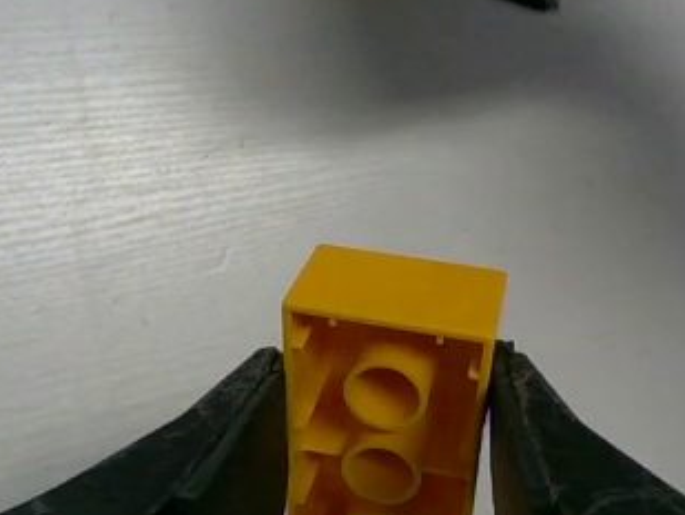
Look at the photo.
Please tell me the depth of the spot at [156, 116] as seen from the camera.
0.320 meters
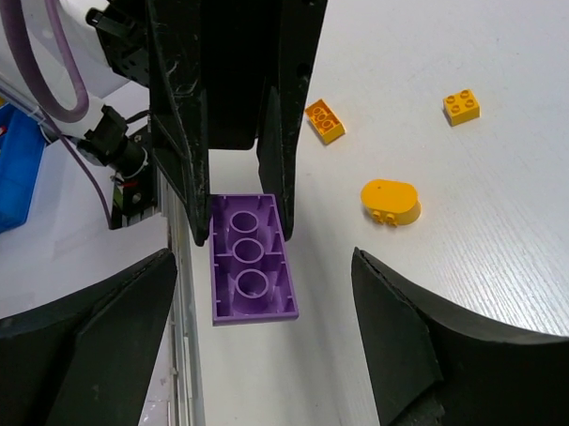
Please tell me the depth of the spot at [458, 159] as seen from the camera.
0.428 meters
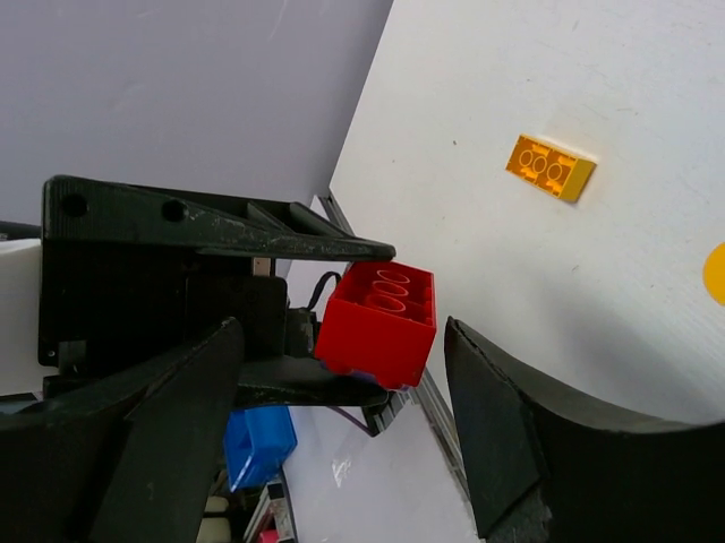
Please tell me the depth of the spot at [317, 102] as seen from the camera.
0.694 meters
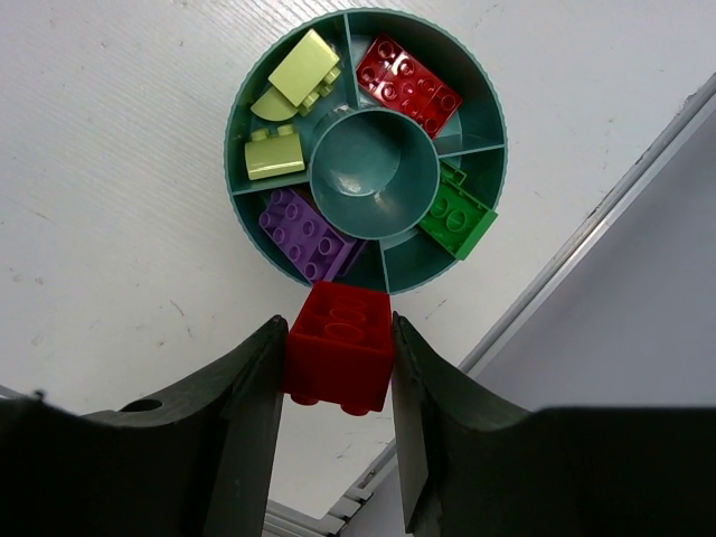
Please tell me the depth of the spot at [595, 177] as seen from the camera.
0.343 meters
